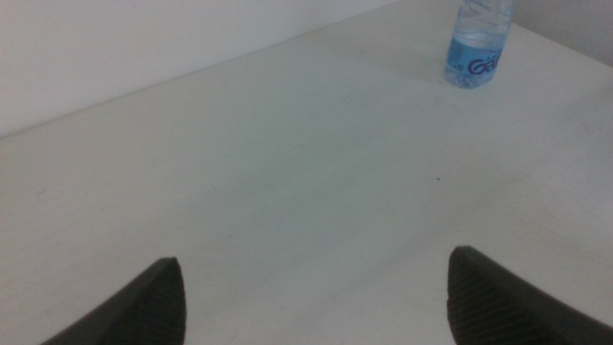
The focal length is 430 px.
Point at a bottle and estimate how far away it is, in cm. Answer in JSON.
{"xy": [482, 27], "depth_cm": 51.5}
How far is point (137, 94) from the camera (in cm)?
61.9
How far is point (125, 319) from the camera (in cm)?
8.5
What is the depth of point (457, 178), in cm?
48.1
